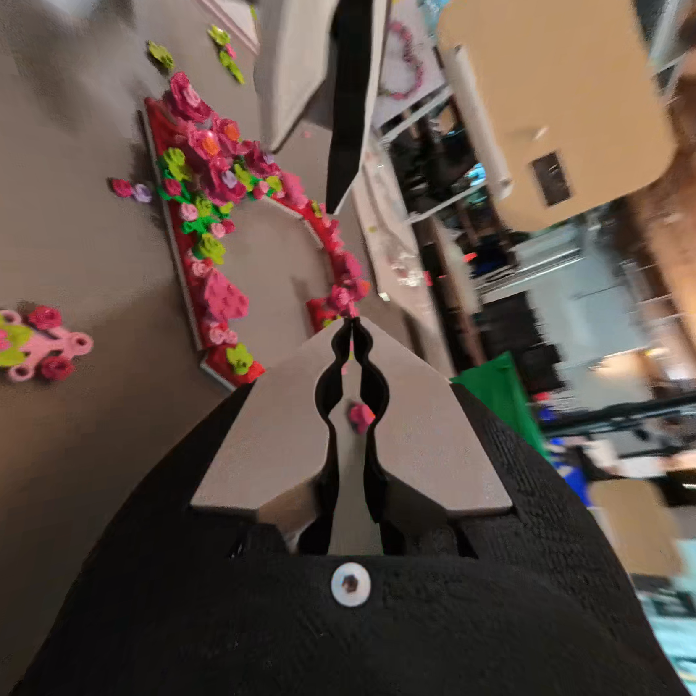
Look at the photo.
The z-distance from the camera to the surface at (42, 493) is 9.7 cm.
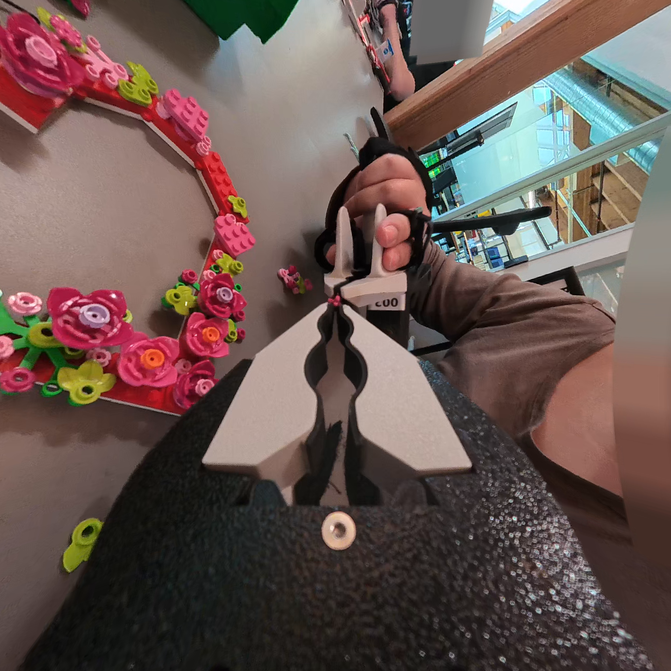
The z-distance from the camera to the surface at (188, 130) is 16.3 cm.
